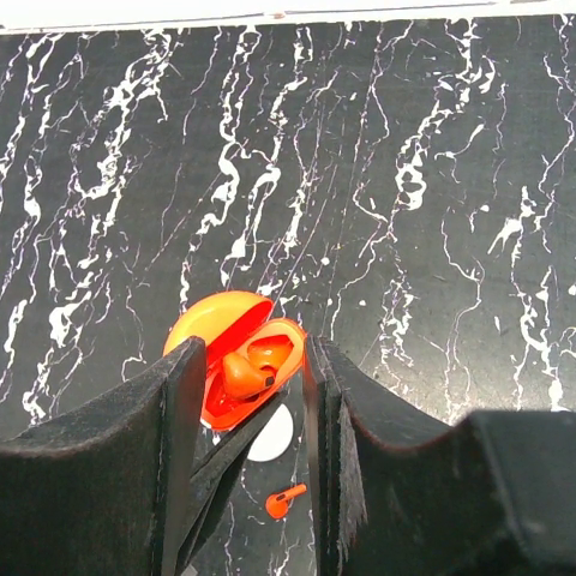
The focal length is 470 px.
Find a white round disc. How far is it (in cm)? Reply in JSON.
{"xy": [271, 443], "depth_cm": 35.9}
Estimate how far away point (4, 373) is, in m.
0.450
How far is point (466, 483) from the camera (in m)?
0.039
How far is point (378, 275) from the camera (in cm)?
38.8
